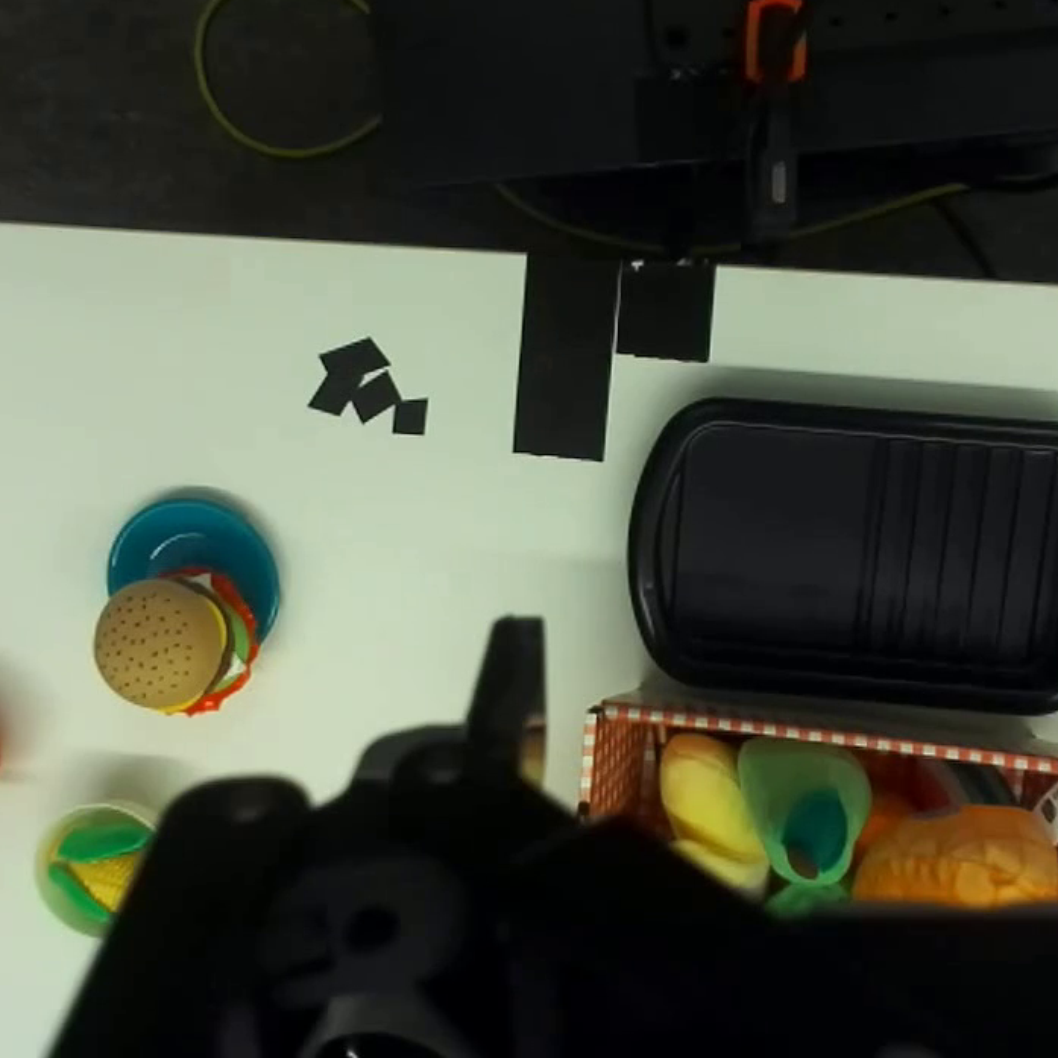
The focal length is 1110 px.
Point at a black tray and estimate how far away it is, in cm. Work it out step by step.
Position in the image: (879, 554)
Endpoints: (870, 701), (891, 413)
Size in pixels = √((891 - 870)² + (701 - 413)²) = 289 px
Physical size ≈ 15.7 cm
Depth = focal length · physical size / size in pixels = 1110 · 15.7 / 289 = 60.3 cm
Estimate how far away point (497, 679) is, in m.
0.137
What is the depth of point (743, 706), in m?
0.599
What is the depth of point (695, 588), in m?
0.612
